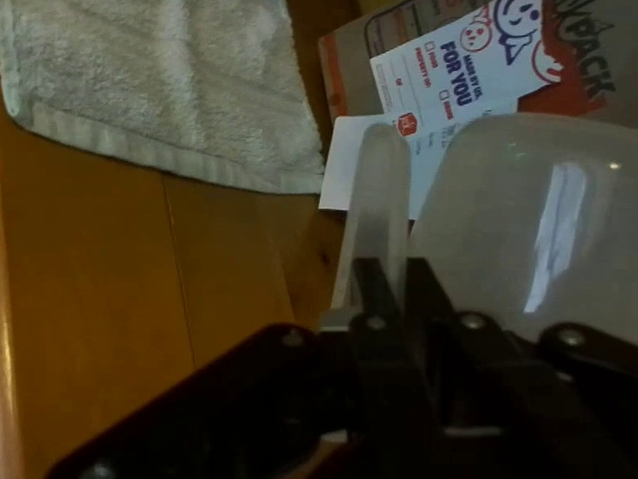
Q: How much farther from the camera is the point at column 616, row 24 than the point at column 42, row 294? Tell me briefly.
A: Around 15.3 centimetres deeper.
Q: I'm trying to figure out if the point at column 76, row 254 or the point at column 262, row 132 is closer to the camera. Which? Tell me briefly.
A: I'd say the point at column 76, row 254.
Q: Compare the depth of the point at column 462, row 343 and the point at column 29, row 75; which is closer to the camera? Tell me briefly.
A: The point at column 462, row 343 is in front.
